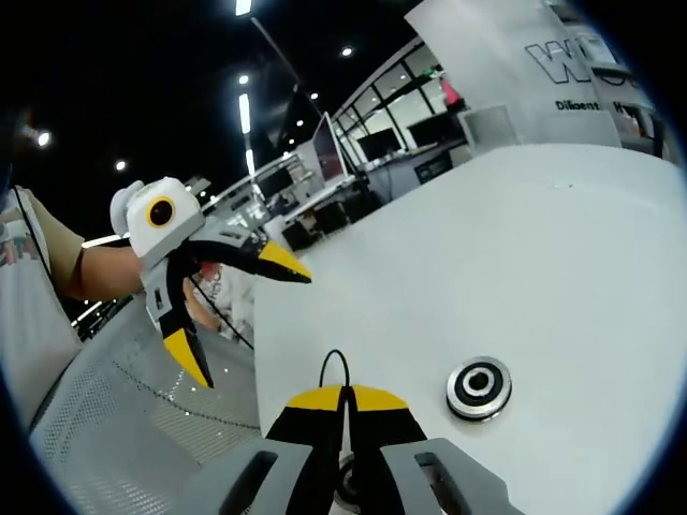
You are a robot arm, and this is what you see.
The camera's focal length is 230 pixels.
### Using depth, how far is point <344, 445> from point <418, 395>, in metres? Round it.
0.07

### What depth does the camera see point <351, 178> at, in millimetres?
612

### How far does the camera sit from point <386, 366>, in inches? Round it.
7

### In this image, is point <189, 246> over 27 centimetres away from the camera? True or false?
false

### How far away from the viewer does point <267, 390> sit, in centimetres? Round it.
22

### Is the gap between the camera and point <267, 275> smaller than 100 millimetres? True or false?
false

